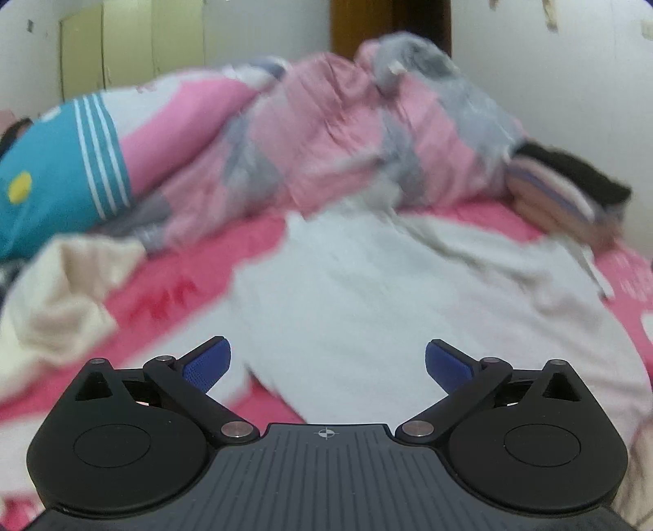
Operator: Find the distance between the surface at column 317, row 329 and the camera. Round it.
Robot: approximately 34 cm
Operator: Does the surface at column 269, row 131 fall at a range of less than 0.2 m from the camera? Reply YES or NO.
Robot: NO
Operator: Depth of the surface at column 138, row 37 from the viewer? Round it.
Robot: approximately 123 cm
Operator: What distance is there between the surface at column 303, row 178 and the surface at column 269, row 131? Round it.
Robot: approximately 12 cm
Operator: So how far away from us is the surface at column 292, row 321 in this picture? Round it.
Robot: approximately 35 cm
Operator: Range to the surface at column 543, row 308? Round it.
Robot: approximately 33 cm
